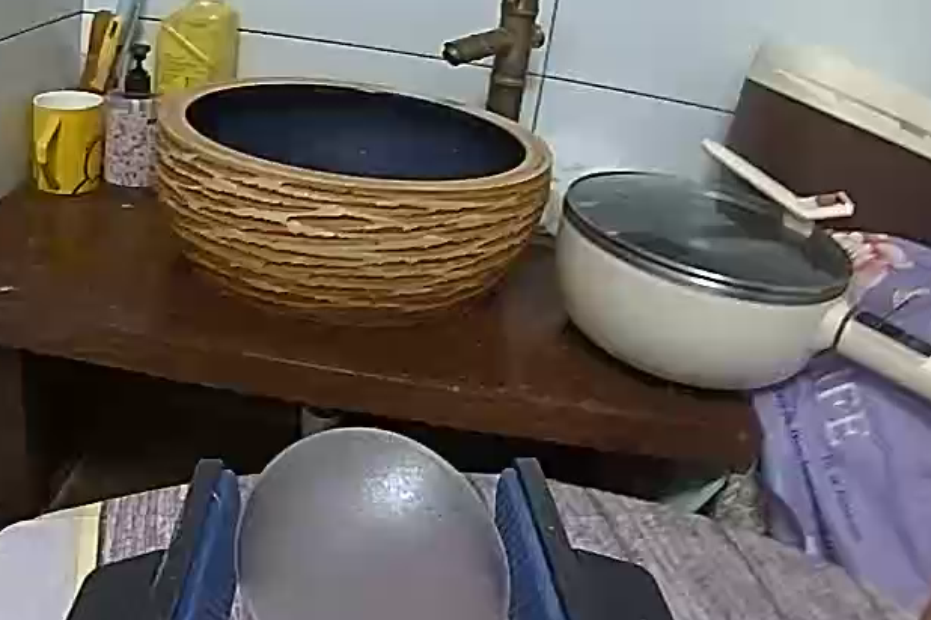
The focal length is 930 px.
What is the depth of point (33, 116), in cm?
101.2
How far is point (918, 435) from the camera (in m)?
0.690
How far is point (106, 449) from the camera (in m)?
0.956
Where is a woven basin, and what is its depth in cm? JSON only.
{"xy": [333, 202], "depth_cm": 73.5}
